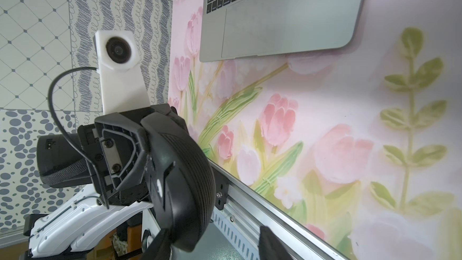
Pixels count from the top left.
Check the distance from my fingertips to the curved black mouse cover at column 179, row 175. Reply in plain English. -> Something like 3.7 cm.
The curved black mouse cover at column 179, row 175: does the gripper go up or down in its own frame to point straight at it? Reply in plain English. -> Go up.
